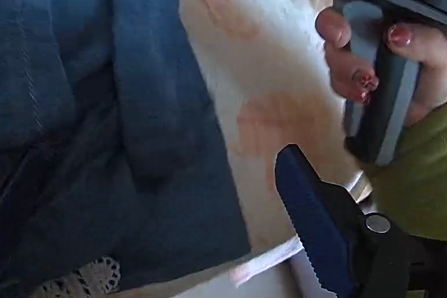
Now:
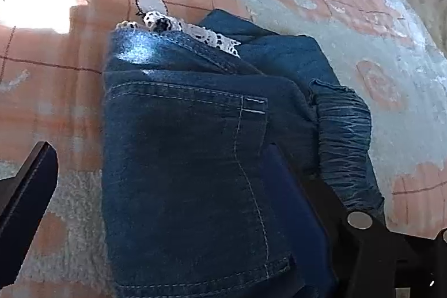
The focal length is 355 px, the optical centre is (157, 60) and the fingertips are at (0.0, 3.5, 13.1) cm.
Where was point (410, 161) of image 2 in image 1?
[260, 89]
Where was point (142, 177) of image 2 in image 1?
out of view
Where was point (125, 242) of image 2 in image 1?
out of view
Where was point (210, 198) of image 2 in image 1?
out of view
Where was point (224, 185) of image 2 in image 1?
out of view
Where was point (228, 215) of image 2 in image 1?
out of view
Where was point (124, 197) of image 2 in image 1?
out of view
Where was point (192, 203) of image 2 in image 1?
out of view
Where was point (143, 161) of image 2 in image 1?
out of view
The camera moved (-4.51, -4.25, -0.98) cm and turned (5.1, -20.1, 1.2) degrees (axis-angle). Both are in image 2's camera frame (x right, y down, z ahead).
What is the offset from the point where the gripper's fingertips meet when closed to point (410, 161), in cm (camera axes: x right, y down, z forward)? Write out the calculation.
Same point in image 1: (260, 89)
Lens distortion: too large to triangulate
Depth by eye ≈ 24.7 cm
Right of the camera ≈ 22.4 cm
Down from the camera ≈ 9.0 cm
From the fingertips = (right, down, depth) - fingertips = (22.4, 9.0, 24.7) - (0.0, 3.5, 13.1) = (22.4, 5.5, 11.6) cm
Between the fingers? no
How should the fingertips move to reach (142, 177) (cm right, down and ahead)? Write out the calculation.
Same point in image 1: out of view, so can't triangulate
Depth by eye ≈ 14.7 cm
Right of the camera ≈ -0.6 cm
Down from the camera ≈ 5.0 cm
From the fingertips = (right, down, depth) - fingertips = (-0.6, 5.0, 14.7) - (0.0, 3.5, 13.1) = (-0.6, 1.5, 1.6) cm
Between the fingers? no
